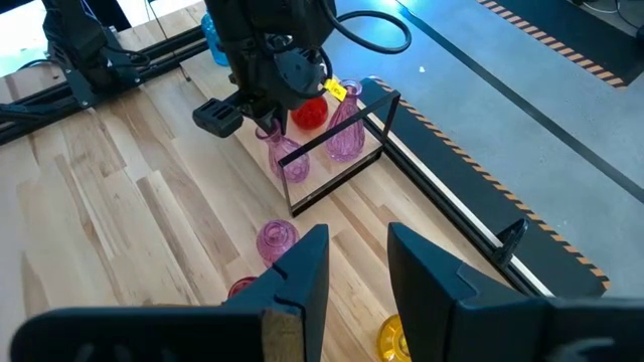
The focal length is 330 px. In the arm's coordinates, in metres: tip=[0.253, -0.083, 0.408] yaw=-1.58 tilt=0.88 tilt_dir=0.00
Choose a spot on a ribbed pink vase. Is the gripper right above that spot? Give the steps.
Ribbed pink vase: pixel (278, 236)
Going straight down, the gripper lands at: (340, 337)
Error right in the picture ≈ -0.081 m
Error up in the picture ≈ 0.110 m
Picture right, in the arm's axes = (cos(yaw), sin(yaw)) = (cos(-1.58), sin(-1.58)) = (-0.009, -1.000)
Picture up, in the arm's axes = (-sin(yaw), cos(yaw)) = (1.000, -0.009)
Move = error right · picture right + error up · picture up = -0.081 · (-0.009, -1.000) + 0.110 · (1.000, -0.009) = (0.111, 0.080) m
New position = tip + move = (0.253, -0.083) + (0.111, 0.080) = (0.364, -0.003) m
Length of the move = √(0.111² + 0.080²) = 0.137 m
Lined up (within 0.02 m)? 0.137 ≥ 0.02, so no
